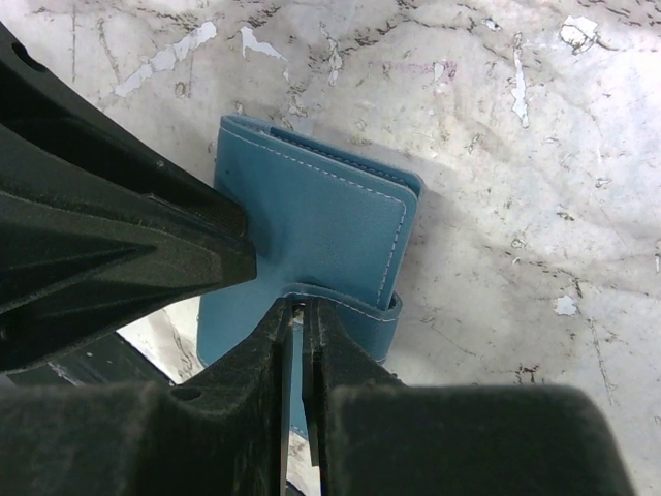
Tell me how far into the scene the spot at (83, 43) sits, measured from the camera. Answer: 19.2 cm
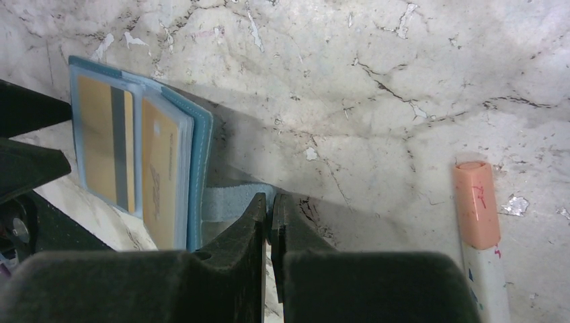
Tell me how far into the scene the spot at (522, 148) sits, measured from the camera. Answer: 10.1 cm
